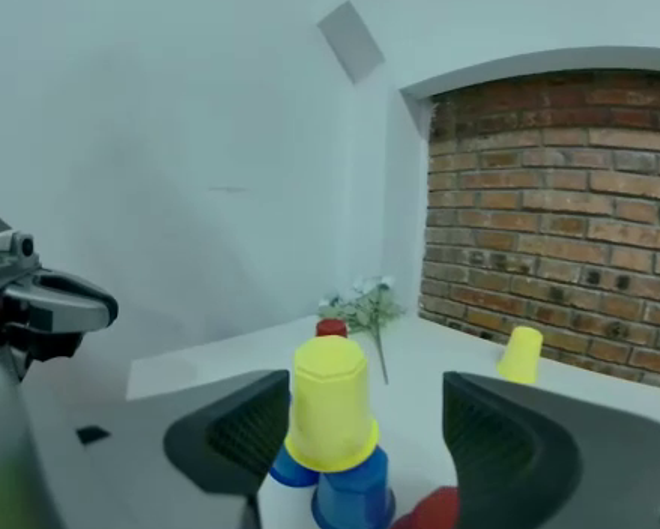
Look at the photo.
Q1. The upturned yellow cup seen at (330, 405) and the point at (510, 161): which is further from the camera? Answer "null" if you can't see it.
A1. point at (510, 161)

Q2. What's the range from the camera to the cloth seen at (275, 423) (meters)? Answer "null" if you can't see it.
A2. null

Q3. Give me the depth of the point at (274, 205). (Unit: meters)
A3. 0.575

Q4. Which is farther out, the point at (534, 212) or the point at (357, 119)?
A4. point at (357, 119)

